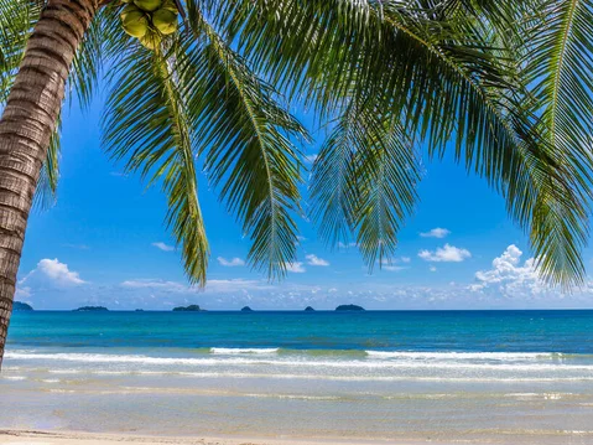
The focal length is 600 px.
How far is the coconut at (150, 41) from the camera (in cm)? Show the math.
Edges: (144, 47), (158, 33)
Physical span ~ 10.3 cm
Span in pixels = sqrt((158 - 144)**2 + (47 - 33)**2) = 20 px
Distance = focal length * physical span / span in pixels = 600 * 10.3 / 20 = 309.0 cm
